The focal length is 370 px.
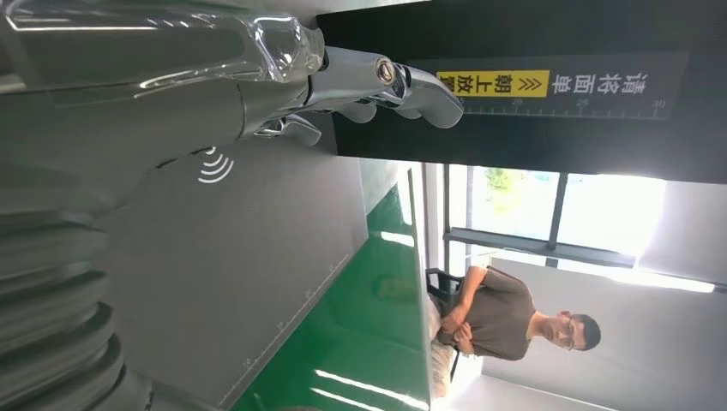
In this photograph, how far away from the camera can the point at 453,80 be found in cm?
30.0

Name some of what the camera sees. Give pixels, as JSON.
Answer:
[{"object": "window", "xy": [558, 210]}]

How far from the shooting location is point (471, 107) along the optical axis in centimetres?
30.4
